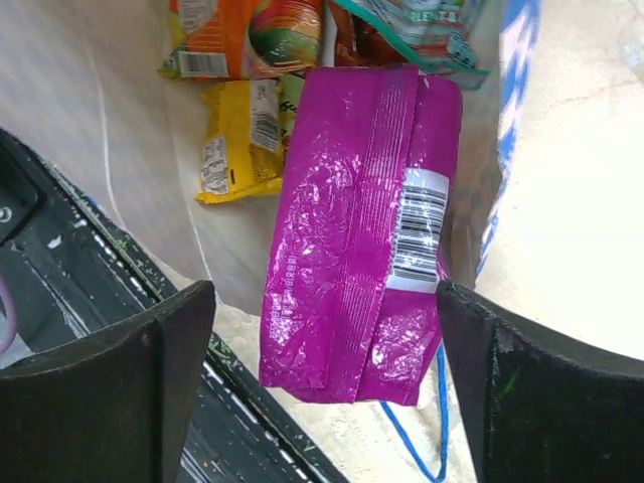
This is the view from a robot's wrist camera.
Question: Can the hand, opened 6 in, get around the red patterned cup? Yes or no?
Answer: I can't spot any red patterned cup.

